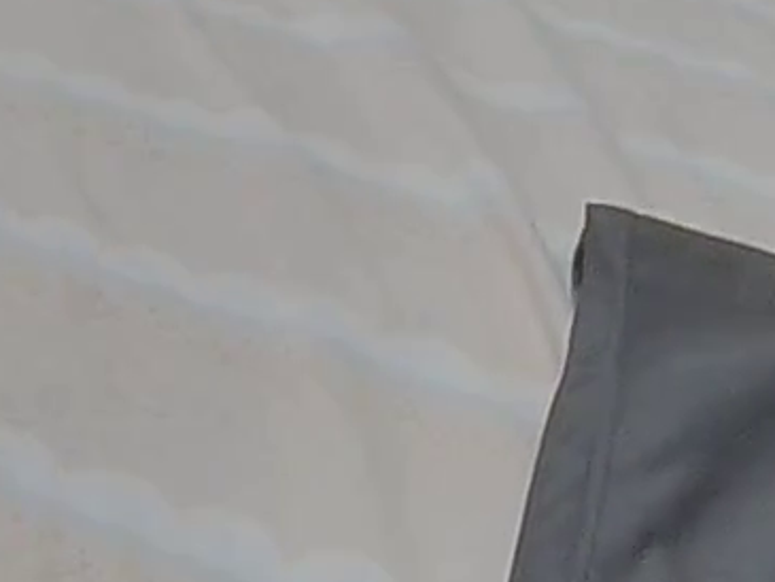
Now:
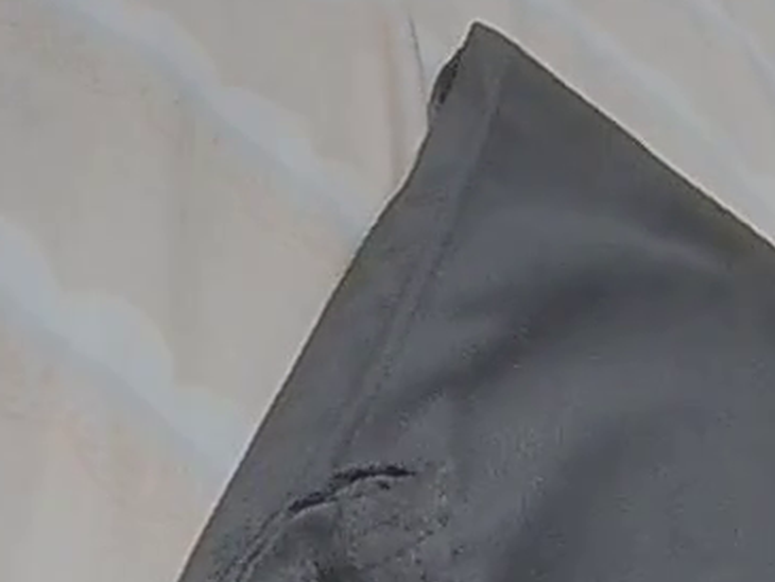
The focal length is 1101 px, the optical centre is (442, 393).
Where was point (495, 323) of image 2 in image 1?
[685, 466]
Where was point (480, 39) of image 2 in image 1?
[596, 216]
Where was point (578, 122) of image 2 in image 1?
[711, 257]
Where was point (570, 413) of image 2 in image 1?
out of view
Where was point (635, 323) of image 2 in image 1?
out of view
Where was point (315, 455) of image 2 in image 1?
out of view
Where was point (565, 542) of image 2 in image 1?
out of view
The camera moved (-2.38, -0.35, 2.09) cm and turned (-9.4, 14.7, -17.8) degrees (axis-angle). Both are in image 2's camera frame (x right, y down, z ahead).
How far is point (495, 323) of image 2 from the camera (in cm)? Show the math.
Same point in image 1: (685, 466)
Lens distortion: small
With the camera's turn undone = (685, 466) rotated by (9.4, -14.7, 17.8) degrees = (397, 313)
Disparity in x = 397 − 495 = -98 px
Pixels from centre = 397 − 442 = -45 px
Depth = (focal length × move right − pixels from centre × move ahead) / disparity = (1101 × (-2.38) − (-45) × 2.09) / (-98) = (-2620.38 − (-94.05)) / (-98) = -2526.33 / (-98) = 25.8 cm
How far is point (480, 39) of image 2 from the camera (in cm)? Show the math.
Same point in image 1: (596, 216)
Lens distortion: too large to triangulate
Depth by eye ≈ 29.6 cm
